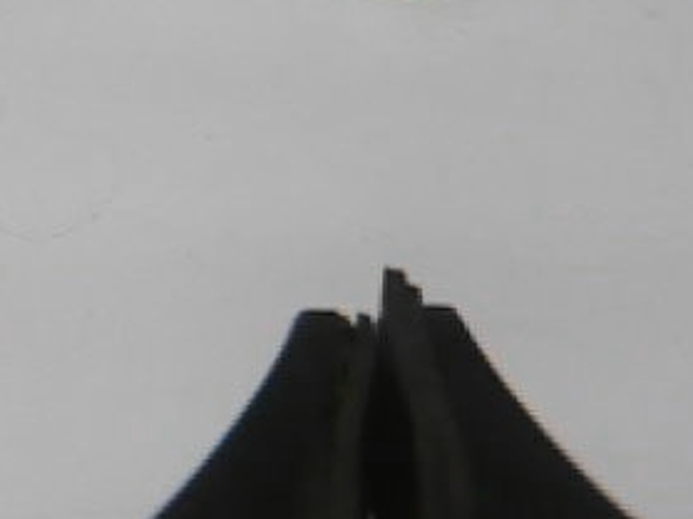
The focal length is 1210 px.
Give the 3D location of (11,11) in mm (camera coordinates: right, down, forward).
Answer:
(-127, -94, 459)

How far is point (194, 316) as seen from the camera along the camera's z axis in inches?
14.96

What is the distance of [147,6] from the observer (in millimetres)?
465

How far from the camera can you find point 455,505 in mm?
85

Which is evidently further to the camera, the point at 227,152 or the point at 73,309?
the point at 227,152

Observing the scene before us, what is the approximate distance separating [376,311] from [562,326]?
0.059 m

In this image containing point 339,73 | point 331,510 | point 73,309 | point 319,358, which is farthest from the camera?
point 339,73

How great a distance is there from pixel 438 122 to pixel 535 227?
2.21 inches

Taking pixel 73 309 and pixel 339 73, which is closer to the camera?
pixel 73 309

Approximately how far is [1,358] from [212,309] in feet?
0.207

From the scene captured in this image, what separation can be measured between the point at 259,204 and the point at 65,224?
0.206 feet

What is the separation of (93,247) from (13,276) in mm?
26

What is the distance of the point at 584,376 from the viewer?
0.375 m

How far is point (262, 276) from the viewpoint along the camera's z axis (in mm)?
390

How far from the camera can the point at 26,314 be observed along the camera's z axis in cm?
37.7

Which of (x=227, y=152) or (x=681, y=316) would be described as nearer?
(x=681, y=316)

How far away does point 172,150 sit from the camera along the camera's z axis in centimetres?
42.1

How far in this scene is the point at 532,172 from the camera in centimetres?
42.4

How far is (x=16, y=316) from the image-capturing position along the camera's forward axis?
376 mm

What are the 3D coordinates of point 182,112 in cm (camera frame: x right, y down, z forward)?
(-5.8, -5.2, 43.2)

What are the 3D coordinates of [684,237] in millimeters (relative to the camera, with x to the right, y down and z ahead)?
(114, -8, 410)

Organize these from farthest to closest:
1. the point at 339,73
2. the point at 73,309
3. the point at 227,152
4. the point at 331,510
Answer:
the point at 339,73 > the point at 227,152 > the point at 73,309 > the point at 331,510
